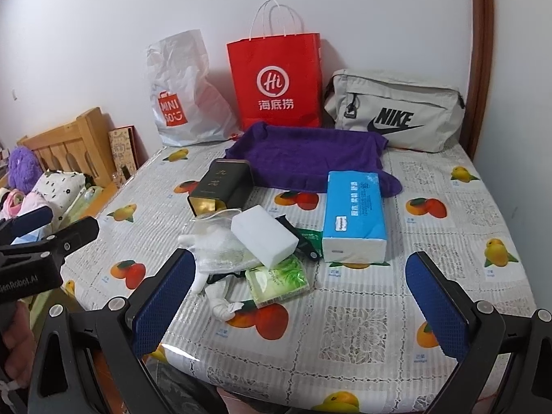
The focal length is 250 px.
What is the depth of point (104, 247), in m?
0.375
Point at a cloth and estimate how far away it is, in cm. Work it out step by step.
Location: (296, 159)
Opposite edges: (226, 152), (382, 166)
Apparent size = √((382 - 226)² + (166 - 152)²) = 157 px
Physical size ≈ 35.2 cm
Depth = focal length × physical size / apparent size = 250 × 35.2 / 157 = 56.1 cm
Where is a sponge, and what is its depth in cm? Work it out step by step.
Location: (262, 234)
Opposite edges: (249, 250), (277, 220)
Apparent size = √((277 - 249)² + (250 - 220)²) = 41 px
Physical size ≈ 5.5 cm
Depth = focal length × physical size / apparent size = 250 × 5.5 / 41 = 33.5 cm
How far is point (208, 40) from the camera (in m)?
0.663
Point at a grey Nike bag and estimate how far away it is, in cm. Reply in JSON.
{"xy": [416, 113], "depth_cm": 55.1}
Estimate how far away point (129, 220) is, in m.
0.441
